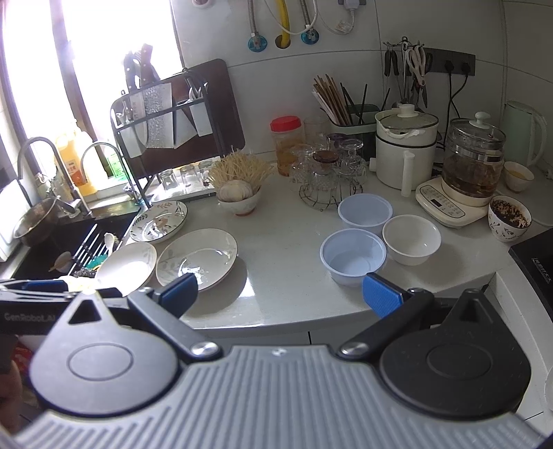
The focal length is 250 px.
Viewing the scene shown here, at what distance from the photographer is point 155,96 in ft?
1.873

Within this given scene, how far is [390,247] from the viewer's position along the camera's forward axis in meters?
0.431

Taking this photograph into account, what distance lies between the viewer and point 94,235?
2.570ft

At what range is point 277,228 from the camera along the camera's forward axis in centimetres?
60.3

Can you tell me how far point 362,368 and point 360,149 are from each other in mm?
684

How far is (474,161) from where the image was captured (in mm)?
442

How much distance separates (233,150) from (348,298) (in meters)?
0.542

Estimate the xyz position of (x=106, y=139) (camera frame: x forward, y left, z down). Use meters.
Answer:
(0.900, 0.775, -0.325)

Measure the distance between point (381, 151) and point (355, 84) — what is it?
271 mm

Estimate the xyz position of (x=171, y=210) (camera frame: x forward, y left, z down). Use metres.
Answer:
(0.727, 0.333, -0.008)

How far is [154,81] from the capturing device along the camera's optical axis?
1.805 feet

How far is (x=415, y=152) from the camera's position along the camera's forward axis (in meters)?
0.558

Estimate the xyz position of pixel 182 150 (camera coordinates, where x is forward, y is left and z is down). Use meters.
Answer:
(0.704, 0.295, -0.186)

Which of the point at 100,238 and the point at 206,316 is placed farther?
the point at 100,238

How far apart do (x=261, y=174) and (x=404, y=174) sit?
0.362 m

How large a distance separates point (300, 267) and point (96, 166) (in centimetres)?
100.1

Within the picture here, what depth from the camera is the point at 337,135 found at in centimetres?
66.8

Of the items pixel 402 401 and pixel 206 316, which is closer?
pixel 402 401

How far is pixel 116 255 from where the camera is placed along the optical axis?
561mm

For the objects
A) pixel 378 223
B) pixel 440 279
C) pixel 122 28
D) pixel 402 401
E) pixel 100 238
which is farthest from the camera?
pixel 100 238

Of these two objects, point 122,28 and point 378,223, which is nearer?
point 378,223

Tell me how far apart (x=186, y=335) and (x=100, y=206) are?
1.103 m

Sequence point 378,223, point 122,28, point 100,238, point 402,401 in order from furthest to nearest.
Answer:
point 100,238 → point 122,28 → point 378,223 → point 402,401
